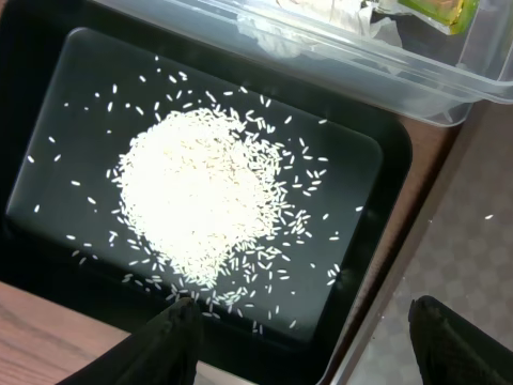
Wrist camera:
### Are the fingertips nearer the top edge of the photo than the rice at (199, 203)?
No.

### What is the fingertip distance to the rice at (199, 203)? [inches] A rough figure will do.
My estimate: 7 inches.

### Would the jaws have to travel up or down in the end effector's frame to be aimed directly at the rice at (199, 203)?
Move the gripper down.

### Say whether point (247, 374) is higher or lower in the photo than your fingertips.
Point (247, 374) is lower in the photo.

